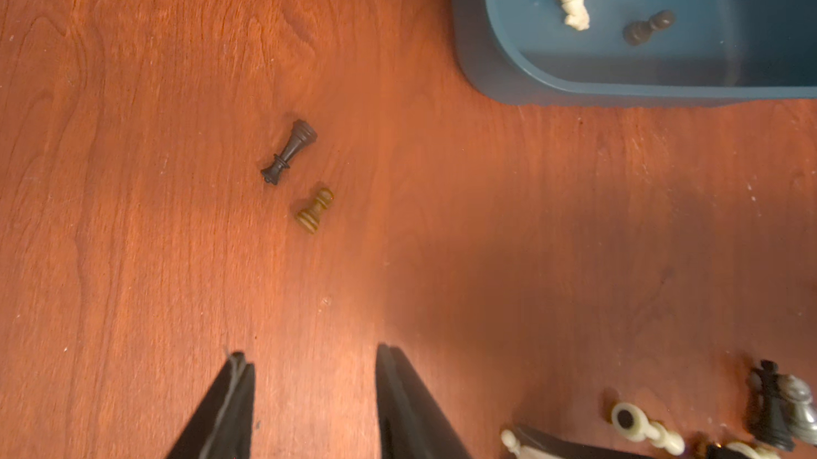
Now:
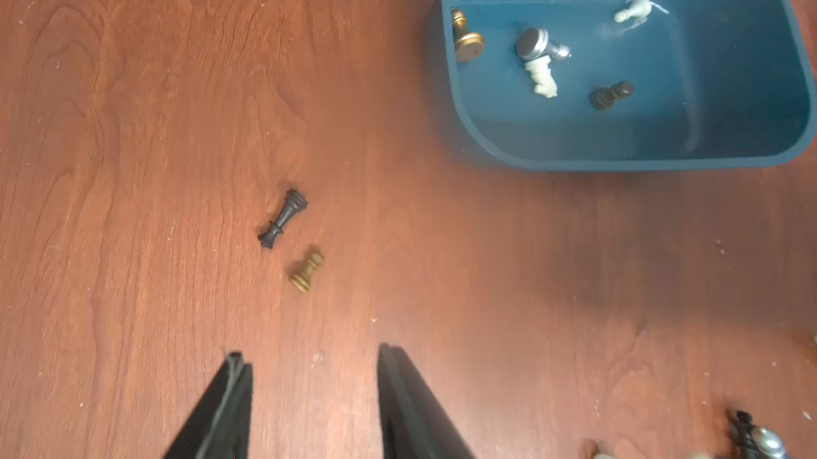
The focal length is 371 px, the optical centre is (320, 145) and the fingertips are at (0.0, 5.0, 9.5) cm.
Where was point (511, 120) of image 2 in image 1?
[542, 50]
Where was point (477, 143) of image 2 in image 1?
[514, 64]
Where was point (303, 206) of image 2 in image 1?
[312, 139]
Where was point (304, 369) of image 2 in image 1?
[310, 313]
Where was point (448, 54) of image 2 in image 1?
out of view
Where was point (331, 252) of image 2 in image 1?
[341, 189]
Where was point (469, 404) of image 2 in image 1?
[484, 350]
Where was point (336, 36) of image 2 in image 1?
out of view
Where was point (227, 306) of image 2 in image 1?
[226, 246]
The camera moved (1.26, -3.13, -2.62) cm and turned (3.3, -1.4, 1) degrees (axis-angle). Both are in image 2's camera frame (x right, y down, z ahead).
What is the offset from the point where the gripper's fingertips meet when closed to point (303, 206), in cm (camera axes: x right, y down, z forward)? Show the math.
Same point in image 1: (312, 139)
Lens distortion: small, but non-square pixels can throw off triangulation
Depth by eye ≈ 26.7 cm
Right of the camera ≈ -1.2 cm
Down from the camera ≈ 4.1 cm
Offset = (right, down, depth) - fingertips = (-1.2, 4.1, 26.7) - (0.0, 5.0, 9.5) = (-1.2, -0.9, 17.2) cm
Is that point where the fingertips would close? no
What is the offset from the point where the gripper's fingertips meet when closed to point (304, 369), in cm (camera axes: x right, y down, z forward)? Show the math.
Same point in image 1: (310, 313)
Lens distortion: small, but non-square pixels can throw off triangulation
Depth by eye ≈ 25.5 cm
Right of the camera ≈ -1.1 cm
Down from the camera ≈ 14.4 cm
Offset = (right, down, depth) - fingertips = (-1.1, 14.4, 25.5) - (0.0, 5.0, 9.5) = (-1.1, 9.4, 16.0) cm
Is that point where the fingertips would close? no
